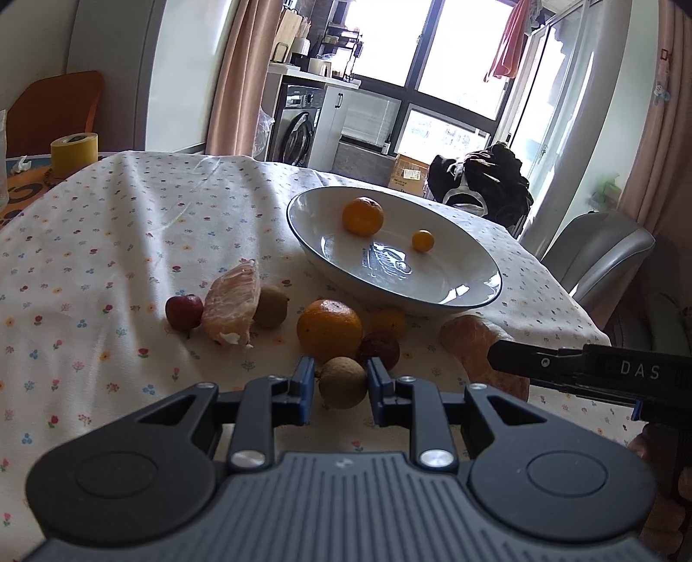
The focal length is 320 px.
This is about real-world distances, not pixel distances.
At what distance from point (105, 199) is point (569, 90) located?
1758 mm

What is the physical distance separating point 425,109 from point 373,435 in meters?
2.782

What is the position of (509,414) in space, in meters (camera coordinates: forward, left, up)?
(0.077, -0.047, -0.035)

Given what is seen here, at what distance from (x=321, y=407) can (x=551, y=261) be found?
4.144ft

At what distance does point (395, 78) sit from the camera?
2.298 meters

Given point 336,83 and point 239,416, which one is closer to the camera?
point 239,416

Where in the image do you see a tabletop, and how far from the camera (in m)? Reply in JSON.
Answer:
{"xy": [108, 225], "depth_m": 0.238}

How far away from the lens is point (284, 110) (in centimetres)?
144.4

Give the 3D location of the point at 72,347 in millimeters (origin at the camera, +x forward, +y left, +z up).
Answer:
(138, 160, -35)

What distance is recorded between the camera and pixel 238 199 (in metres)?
0.341

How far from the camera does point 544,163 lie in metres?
1.221

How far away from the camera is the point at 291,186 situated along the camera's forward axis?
1.361 ft

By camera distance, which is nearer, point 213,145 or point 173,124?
point 173,124

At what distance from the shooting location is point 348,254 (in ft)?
0.959

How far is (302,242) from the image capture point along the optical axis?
0.732 ft

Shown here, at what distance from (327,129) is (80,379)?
7.851 feet

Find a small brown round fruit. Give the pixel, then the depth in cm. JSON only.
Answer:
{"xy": [343, 381], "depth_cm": 12.8}

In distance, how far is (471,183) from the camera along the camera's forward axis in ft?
3.679

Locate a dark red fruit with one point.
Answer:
(381, 349)

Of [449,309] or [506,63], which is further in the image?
[506,63]
